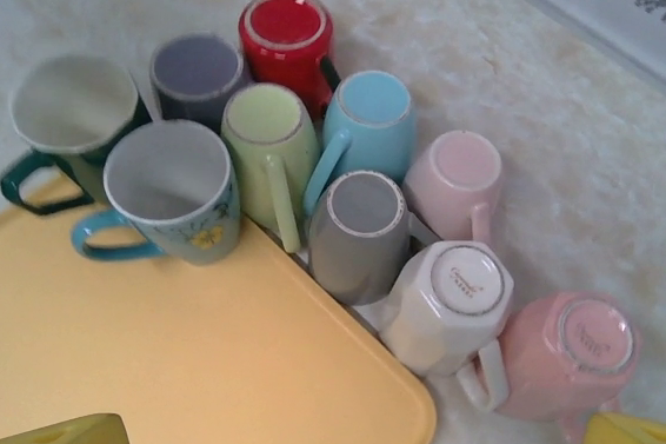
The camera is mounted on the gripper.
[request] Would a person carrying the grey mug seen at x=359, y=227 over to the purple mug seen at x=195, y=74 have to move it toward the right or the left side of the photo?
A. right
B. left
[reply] B
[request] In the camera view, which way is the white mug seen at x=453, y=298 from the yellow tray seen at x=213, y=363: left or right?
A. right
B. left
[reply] A
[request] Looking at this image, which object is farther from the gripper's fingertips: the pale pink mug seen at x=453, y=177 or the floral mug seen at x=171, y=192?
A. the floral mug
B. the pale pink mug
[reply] A
